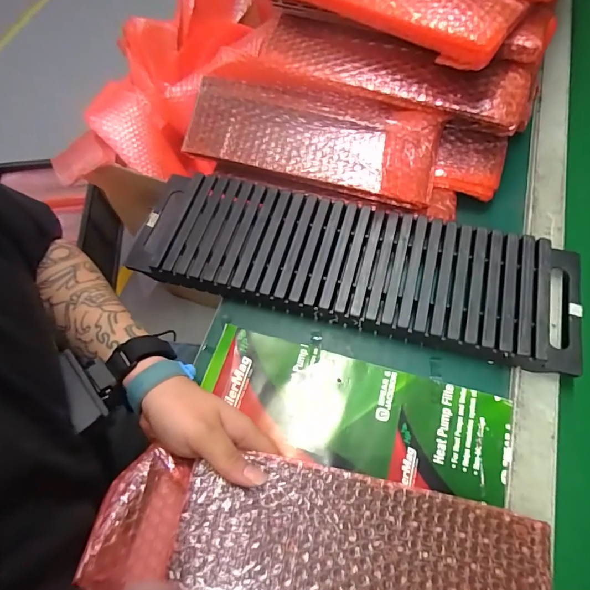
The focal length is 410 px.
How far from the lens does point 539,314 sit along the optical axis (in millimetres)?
392

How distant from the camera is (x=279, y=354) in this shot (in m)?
0.416

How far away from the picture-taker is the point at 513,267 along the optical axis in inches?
16.28

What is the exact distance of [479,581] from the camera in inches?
11.94

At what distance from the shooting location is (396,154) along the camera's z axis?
0.436m

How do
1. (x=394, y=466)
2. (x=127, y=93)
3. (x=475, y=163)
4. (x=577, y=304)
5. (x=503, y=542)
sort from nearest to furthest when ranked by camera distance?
(x=503, y=542), (x=394, y=466), (x=577, y=304), (x=475, y=163), (x=127, y=93)

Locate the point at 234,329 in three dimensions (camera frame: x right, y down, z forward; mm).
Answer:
(-64, 36, 430)

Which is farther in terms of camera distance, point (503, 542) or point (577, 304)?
point (577, 304)

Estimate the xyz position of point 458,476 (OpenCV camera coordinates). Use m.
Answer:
(0.142, 0.157, 0.354)

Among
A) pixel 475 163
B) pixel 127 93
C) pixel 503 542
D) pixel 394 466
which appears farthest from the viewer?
pixel 127 93

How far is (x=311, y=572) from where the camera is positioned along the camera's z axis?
29.6cm

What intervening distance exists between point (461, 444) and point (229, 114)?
430 mm

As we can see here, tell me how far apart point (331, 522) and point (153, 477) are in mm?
139

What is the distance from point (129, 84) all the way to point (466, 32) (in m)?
0.704

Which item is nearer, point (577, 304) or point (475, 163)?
point (577, 304)

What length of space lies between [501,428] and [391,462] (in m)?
0.107

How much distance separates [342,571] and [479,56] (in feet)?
1.438

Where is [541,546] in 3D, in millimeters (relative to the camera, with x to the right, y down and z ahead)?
(191, 195, 317)

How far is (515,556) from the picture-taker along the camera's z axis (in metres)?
0.311

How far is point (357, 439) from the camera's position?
373mm

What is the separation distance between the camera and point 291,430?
0.380 meters

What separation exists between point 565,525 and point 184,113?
928 millimetres

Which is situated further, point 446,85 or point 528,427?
point 446,85
